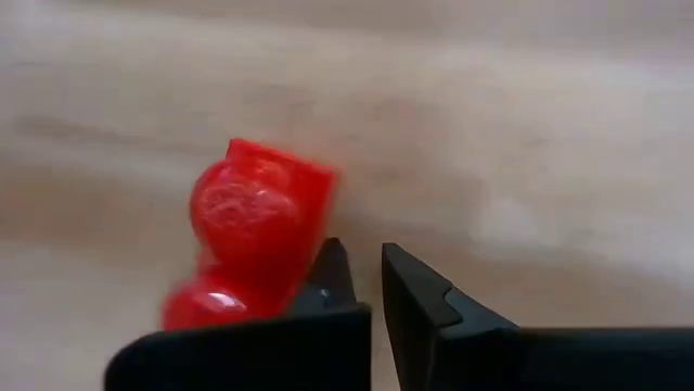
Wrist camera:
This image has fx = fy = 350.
**Which one's nearer, the spot at x=28, y=288 or the small red block at x=255, y=229?
a) the small red block at x=255, y=229 b) the spot at x=28, y=288**
a

**What's the distance from my viewpoint to the spot at x=303, y=113?
a) 15.3 inches b) 4.7 inches c) 27.8 inches d) 8.5 inches**
b

**How much distance separates the camera from the spot at x=74, y=150?
a) 10.1 inches b) 5.2 inches**
b

**Which sits closer to the camera, the spot at x=99, y=116 or the spot at x=278, y=246, in this frame?
a) the spot at x=278, y=246 b) the spot at x=99, y=116**
a

**distance from camera to the spot at x=530, y=242?
a) 4.4 inches b) 9.7 inches**
a

**what is distance of the spot at x=180, y=20 to the camera
a) 4.8 inches b) 9.1 inches c) 17.4 inches**
a

**What is the true 3D distance from the small red block at x=255, y=229 to the spot at x=303, y=113?
a) 1.9 inches b) 1.2 inches**
a

